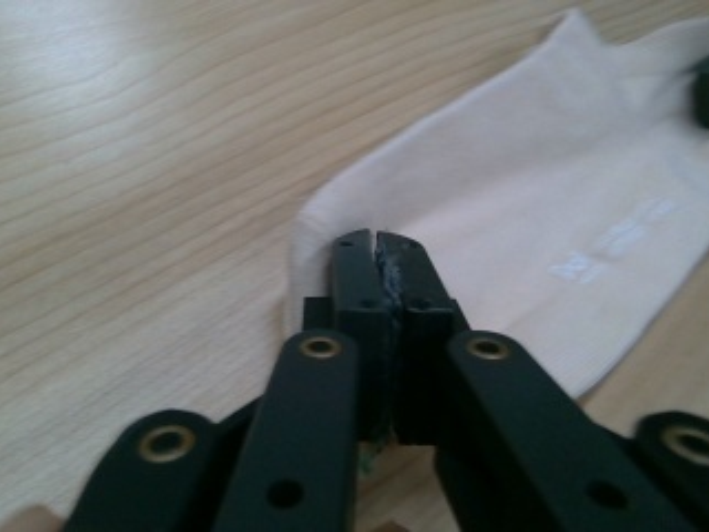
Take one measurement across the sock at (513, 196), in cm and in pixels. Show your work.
True size ~ 7.6 cm
Endpoints: (449, 104), (623, 353)
Size in pixels = sqrt((623 - 449)**2 + (353 - 104)**2) = 304 px
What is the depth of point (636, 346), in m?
0.121
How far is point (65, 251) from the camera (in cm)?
11.1
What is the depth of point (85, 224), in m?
0.116
